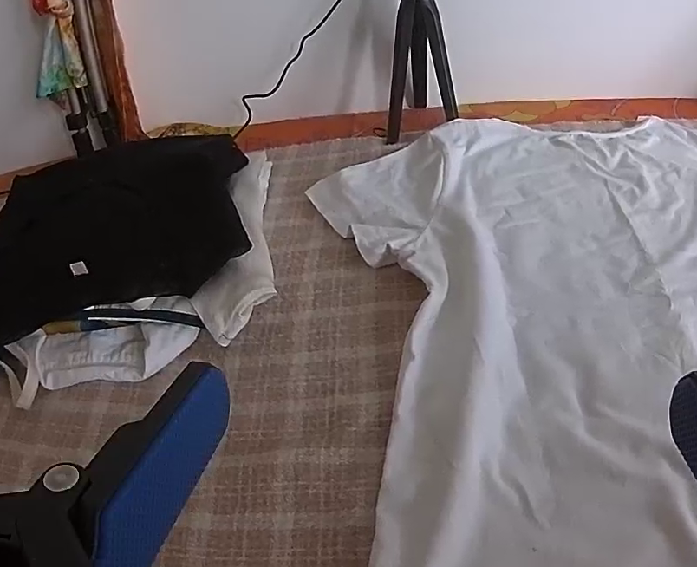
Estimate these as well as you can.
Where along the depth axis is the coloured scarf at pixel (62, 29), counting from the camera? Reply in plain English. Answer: Seen from the camera, the coloured scarf at pixel (62, 29) lies at a depth of 0.507 m.
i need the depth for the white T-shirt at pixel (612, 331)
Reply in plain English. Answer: The camera sees the white T-shirt at pixel (612, 331) at a depth of 0.324 m.
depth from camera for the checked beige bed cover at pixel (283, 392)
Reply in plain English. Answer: The checked beige bed cover at pixel (283, 392) lies at roughly 0.339 m from the camera.
